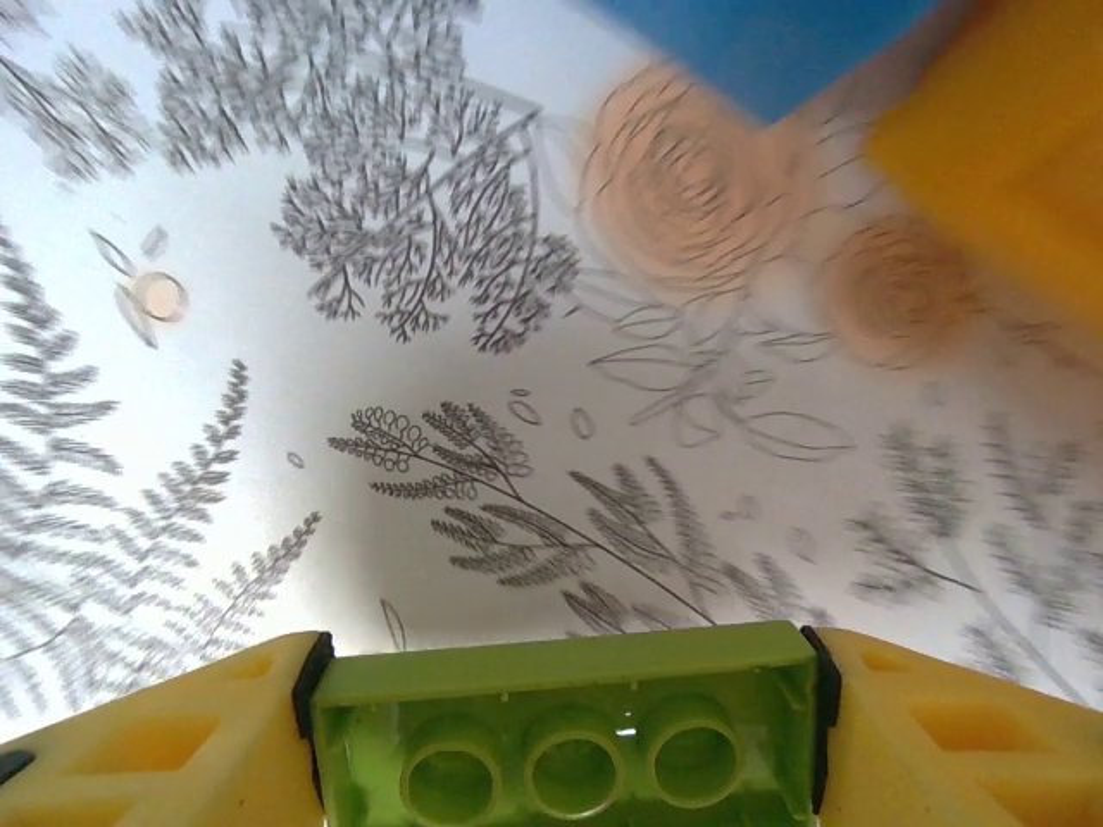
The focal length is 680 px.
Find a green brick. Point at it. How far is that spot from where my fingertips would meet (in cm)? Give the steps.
Where the fingertips would meet: pixel (565, 669), depth: about 9.3 cm
Green brick: pixel (660, 727), depth: about 8.3 cm
Forward = object depth - fingertip depth = 8.3 - 9.3 = -1.0 cm
Right of the fingertips: about 1.2 cm
Down from the fingertips: about 0.3 cm
Distance = sqrt(forward^2 + right^2 + down^2) = sqrt((-1.0)^2 + 1.2^2 + 0.3^2) = 1.6 cm
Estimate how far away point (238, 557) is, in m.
0.114
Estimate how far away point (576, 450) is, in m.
0.118
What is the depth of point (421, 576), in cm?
11.8
